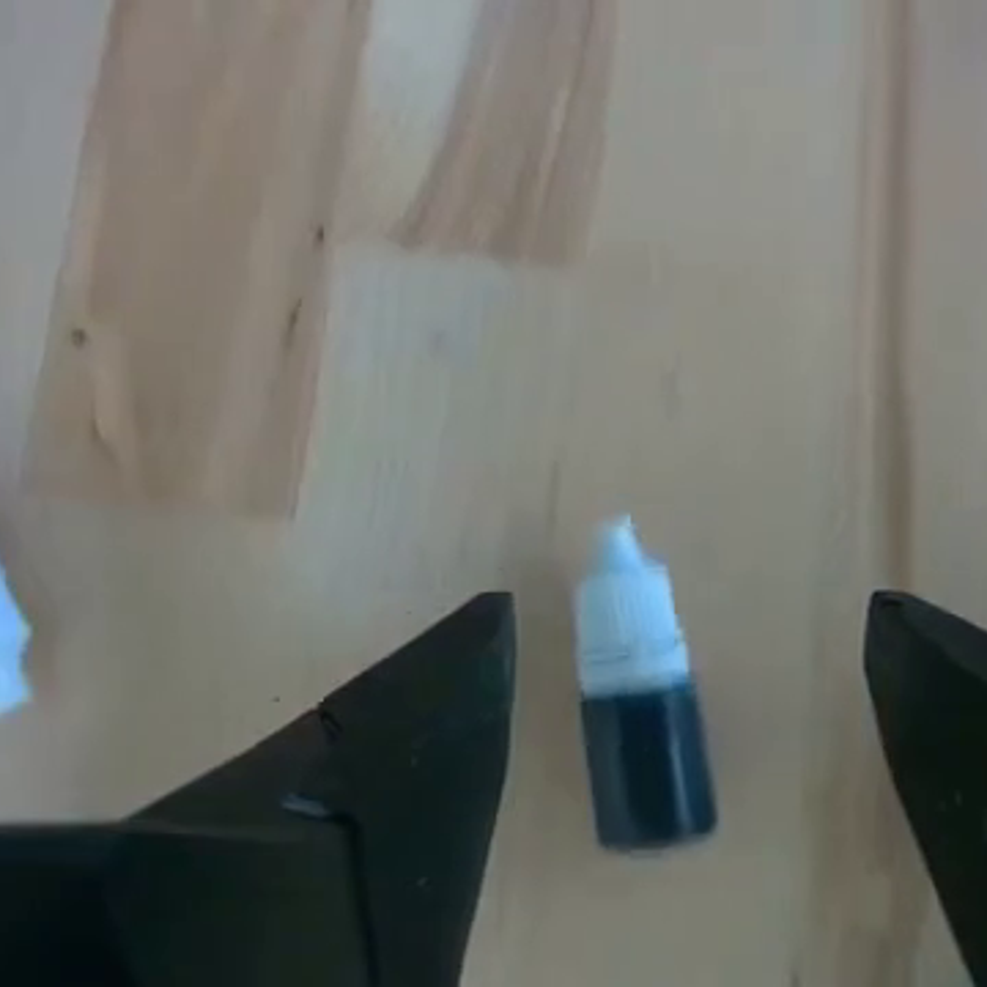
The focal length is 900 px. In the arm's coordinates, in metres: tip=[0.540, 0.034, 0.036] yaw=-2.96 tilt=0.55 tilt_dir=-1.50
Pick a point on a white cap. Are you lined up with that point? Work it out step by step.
White cap: pixel (631, 623)
Spot straight below the gripper: (687, 646)
Error right in the picture ≈ -0.008 m
Error up in the picture ≈ 0.003 m
Picture right, in the arm's axes = (cos(yaw), sin(yaw)) = (cos(-2.96), sin(-2.96)) = (-0.984, -0.181)
Picture up, in the arm's axes = (-sin(yaw), cos(yaw)) = (0.181, -0.984)
Move = error right * picture right + error up * picture up = -0.008 * (-0.984, -0.181) + 0.003 * (0.181, -0.984) = (0.008, -0.002) m
Target = tip + move = (0.540, 0.034) + (0.008, -0.002) = (0.548, 0.032) m
Length of the move = sqrt(0.008^2 + (-0.002)^2) = 0.008 m
Lined up (within 0.02 m)? 0.008 < 0.02, so yes
